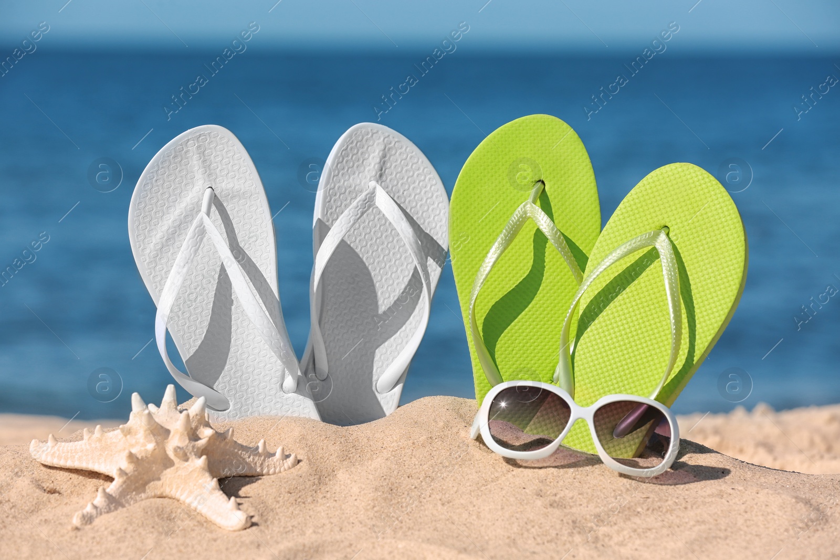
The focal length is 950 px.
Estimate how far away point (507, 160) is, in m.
0.71
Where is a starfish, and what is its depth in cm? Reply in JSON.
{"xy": [163, 461], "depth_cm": 55.7}
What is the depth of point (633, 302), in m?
0.66
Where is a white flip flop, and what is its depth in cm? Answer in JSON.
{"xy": [372, 271], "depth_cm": 79.3}
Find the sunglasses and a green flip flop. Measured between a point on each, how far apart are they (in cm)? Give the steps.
Sunglasses: pixel (556, 416), depth ≈ 62.2 cm
Green flip flop: pixel (653, 294), depth ≈ 65.9 cm
Gap in the image plane ≈ 10.7 cm
Depth gap = 65.9 − 62.2 = 3.7 cm
Straight-line distance = √(gap in the image plane² + depth gap²) = √(10.7² + 3.7²) = 11.3 cm
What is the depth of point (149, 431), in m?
0.56
